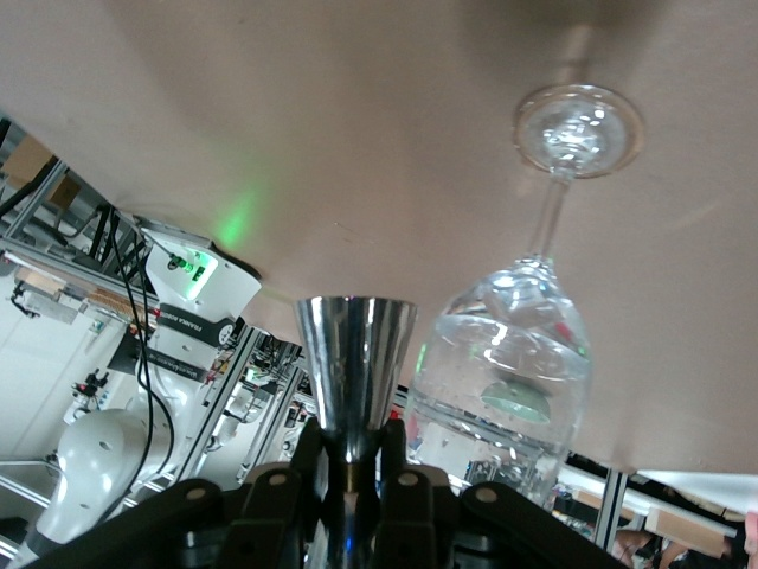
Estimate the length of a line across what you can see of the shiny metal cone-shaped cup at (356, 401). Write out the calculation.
Actual size ≈ 5.1 cm
Edge pixels: (356, 296), (356, 461)
Apparent size = 461 − 296 = 165 px
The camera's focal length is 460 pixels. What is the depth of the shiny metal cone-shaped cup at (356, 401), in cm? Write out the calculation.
Depth = focal length × actual size ÷ apparent size = 460 × 5.1 ÷ 165 = 14.2 cm
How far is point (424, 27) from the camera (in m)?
0.229
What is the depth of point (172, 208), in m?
0.665
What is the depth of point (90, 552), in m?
0.091
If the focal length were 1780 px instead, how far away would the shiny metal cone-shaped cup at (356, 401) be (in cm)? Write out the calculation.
Depth = focal length × actual size ÷ apparent size = 1780 × 5.1 ÷ 165 = 55.0 cm
